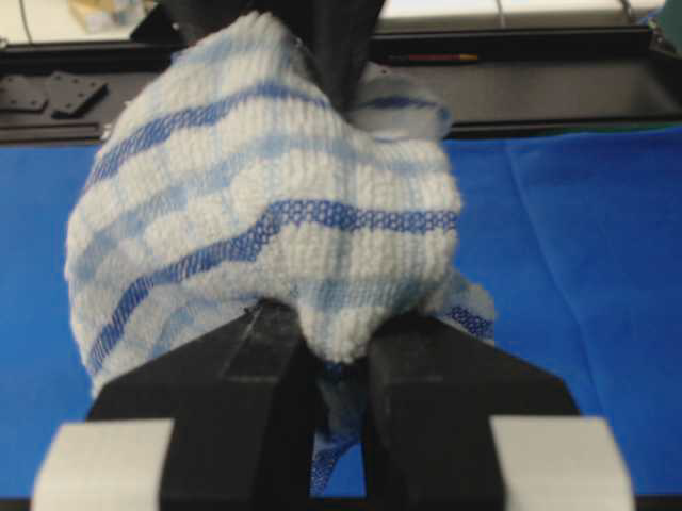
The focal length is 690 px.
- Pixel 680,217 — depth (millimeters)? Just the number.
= 563
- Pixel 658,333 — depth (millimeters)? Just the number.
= 473
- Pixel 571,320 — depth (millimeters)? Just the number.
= 480
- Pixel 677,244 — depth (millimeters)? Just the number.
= 539
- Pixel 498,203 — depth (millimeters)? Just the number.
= 572
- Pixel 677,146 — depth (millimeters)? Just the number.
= 636
